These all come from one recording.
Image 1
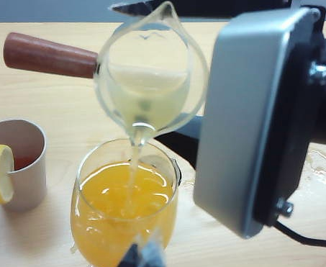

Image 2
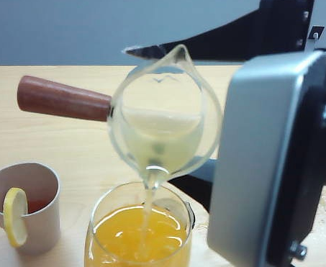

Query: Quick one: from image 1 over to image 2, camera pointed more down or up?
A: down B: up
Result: B
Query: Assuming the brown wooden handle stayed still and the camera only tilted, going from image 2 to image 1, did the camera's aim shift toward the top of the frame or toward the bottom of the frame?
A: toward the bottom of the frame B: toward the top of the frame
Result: A
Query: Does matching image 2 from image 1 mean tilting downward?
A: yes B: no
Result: B
